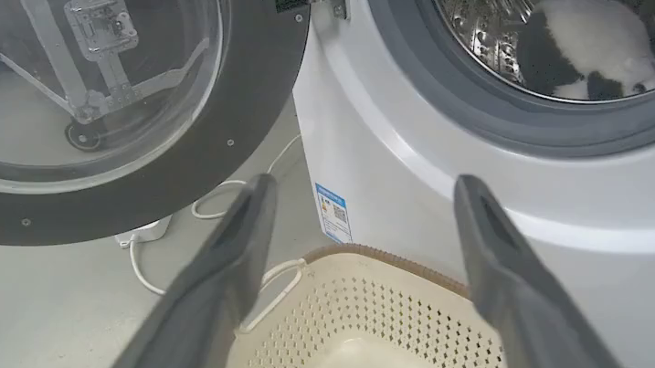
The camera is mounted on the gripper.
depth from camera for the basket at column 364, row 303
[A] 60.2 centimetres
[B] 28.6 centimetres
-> A
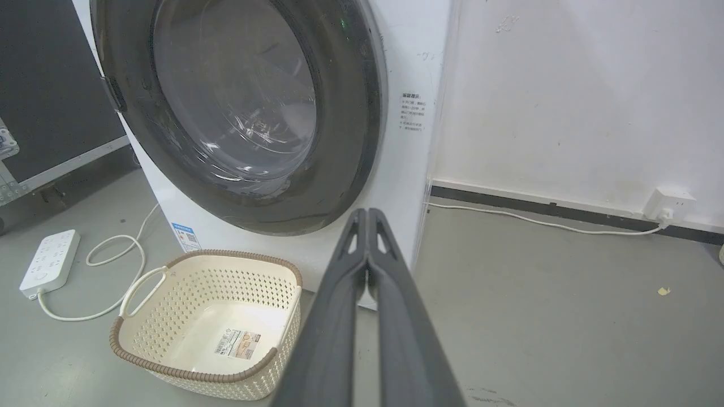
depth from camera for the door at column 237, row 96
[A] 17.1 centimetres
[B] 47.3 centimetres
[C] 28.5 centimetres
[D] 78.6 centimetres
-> B
